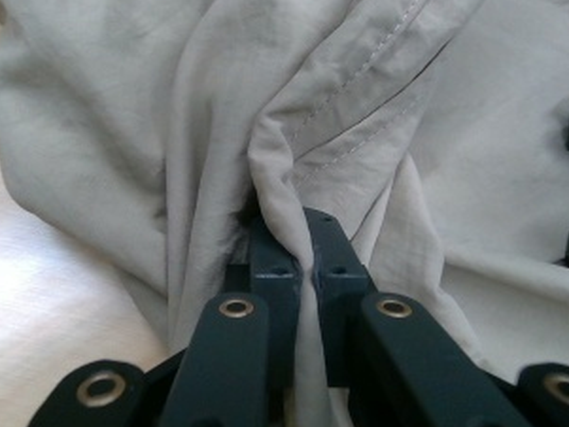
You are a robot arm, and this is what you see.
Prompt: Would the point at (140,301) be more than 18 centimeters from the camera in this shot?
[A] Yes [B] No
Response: B

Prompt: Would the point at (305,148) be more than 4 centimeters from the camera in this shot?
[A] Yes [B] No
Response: A

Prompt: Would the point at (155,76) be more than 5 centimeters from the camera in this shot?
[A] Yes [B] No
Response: A

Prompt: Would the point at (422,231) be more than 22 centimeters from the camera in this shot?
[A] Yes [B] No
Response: B

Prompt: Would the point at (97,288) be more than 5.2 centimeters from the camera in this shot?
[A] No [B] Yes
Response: B

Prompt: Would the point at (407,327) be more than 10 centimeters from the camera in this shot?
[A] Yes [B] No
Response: B

